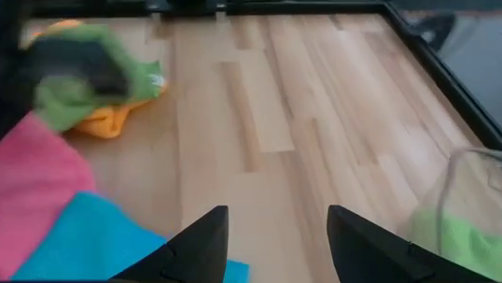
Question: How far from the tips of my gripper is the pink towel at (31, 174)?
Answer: Roughly 10.3 in.

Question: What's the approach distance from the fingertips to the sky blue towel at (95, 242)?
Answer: Roughly 4.3 in.

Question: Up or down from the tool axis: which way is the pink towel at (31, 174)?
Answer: Down.

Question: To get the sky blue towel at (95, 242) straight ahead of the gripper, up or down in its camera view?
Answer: Down.

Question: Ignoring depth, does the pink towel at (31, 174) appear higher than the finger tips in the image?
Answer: Yes.

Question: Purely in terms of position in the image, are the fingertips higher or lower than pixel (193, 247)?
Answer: Higher.

